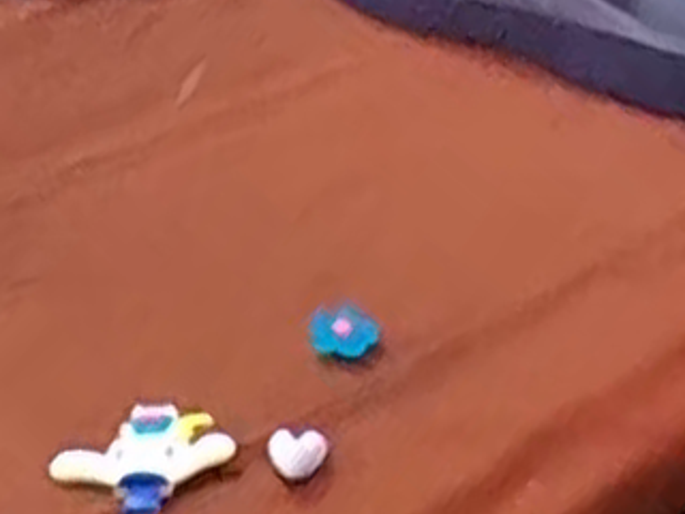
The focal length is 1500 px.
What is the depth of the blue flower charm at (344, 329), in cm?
54.9
